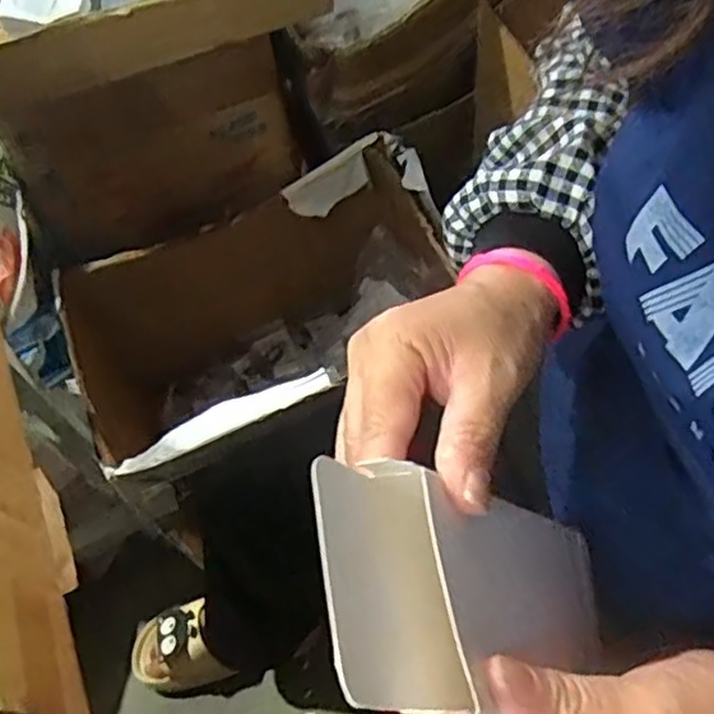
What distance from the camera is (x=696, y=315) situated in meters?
0.241

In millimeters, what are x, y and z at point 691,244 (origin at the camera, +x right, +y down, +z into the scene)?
(106, -36, 233)

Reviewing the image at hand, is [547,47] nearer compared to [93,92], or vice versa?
[547,47]

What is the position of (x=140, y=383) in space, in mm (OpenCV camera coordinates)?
(-294, 36, 1011)

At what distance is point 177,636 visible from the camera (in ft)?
3.011

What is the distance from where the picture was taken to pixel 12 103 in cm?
62.3

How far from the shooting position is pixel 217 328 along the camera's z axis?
1008 millimetres

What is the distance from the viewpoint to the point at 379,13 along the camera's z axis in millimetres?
820

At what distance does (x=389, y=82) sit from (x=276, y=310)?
13.84 inches

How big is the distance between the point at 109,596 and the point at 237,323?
42.2cm

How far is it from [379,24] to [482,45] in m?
0.151

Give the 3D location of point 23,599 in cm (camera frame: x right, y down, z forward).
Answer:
(-10.5, 7.7, 23.5)

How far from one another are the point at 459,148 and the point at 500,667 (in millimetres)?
941

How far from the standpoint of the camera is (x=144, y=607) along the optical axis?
3.469 feet

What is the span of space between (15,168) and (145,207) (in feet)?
0.457

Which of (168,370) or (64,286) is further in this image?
(168,370)

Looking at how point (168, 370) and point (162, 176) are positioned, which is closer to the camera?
point (162, 176)

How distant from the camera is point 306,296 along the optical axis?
1.053 meters

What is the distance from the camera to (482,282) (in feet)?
0.979

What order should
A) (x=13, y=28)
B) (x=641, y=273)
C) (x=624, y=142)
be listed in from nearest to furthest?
(x=641, y=273)
(x=624, y=142)
(x=13, y=28)

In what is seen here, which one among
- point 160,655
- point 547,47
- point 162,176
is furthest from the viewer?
point 160,655

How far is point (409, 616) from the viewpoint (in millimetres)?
213

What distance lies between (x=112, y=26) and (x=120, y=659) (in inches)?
32.13
